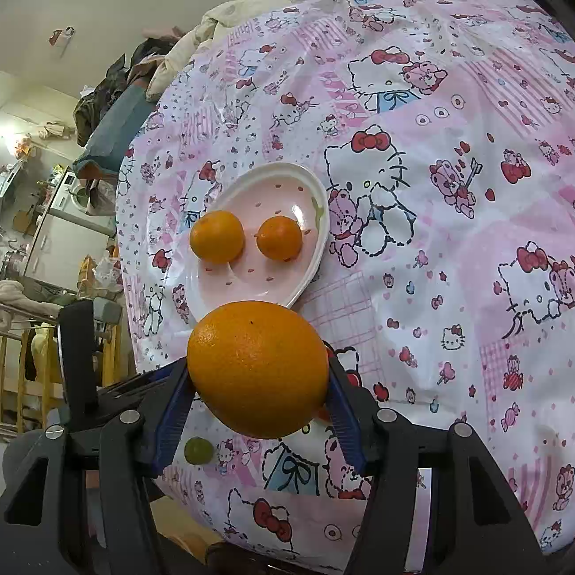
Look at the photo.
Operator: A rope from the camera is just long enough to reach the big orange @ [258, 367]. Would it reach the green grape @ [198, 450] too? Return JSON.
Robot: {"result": "no"}
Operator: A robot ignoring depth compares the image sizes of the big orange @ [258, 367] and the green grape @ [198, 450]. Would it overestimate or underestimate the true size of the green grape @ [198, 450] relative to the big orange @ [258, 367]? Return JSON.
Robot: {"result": "underestimate"}
